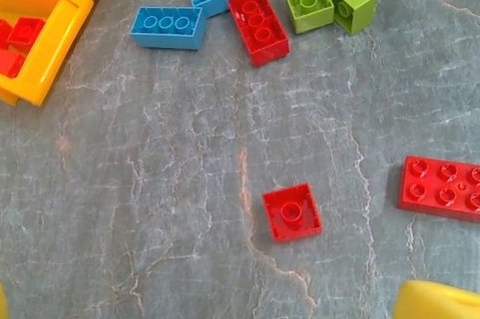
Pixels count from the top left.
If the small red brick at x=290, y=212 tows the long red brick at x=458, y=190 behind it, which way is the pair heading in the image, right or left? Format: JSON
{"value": "left"}
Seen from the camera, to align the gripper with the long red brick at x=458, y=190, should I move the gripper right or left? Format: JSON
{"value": "right"}
